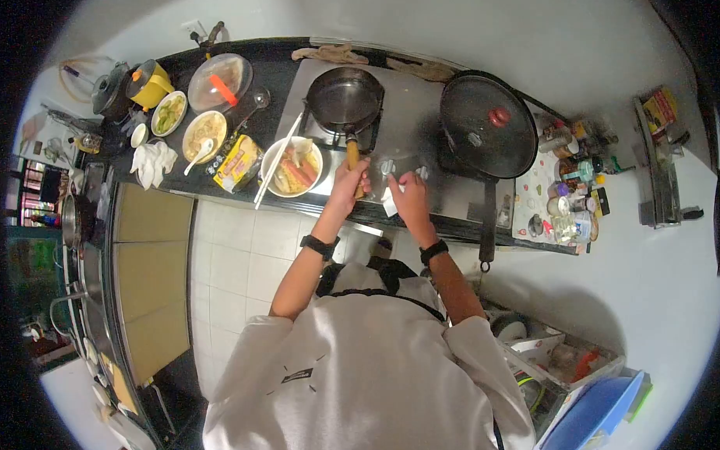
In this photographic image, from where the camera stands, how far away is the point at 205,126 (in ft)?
1.897

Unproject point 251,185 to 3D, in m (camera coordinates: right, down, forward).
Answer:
(-0.303, -0.108, 0.610)

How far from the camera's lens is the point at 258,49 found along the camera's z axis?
58.7 cm

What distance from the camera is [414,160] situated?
62.5cm

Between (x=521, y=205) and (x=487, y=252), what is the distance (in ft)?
1.192

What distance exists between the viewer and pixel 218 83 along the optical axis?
0.528 metres

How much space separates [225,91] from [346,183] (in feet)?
1.634

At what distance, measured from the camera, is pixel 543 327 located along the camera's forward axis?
30.68 inches

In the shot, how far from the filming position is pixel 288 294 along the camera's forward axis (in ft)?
1.264

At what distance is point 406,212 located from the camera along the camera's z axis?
524 millimetres

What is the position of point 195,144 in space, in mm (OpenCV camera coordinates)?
(-515, -248, 584)

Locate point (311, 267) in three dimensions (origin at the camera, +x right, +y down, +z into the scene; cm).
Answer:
(-8.7, 7.7, 42.3)

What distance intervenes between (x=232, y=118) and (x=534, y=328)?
57.70 inches

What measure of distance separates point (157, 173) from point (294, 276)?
633 millimetres

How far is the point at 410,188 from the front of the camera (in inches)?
21.16

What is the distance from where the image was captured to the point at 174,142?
2.282 ft
